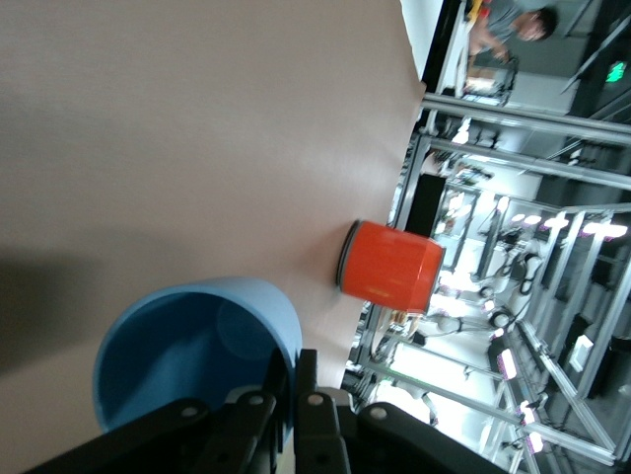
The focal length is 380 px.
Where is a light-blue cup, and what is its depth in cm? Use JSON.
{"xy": [200, 340], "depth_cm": 21.2}
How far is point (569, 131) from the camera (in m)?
1.06
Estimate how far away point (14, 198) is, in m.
0.19
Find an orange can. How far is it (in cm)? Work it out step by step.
Location: (388, 267)
Opposite edges: (341, 254), (435, 280)
Span in pixels = √((435 - 341)² + (280 - 254)²) = 98 px
Actual span ≈ 20.1 cm
Distance from the camera = focal length × actual span / span in pixels = 380 × 20.1 / 98 = 77.9 cm
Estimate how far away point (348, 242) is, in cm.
83.3
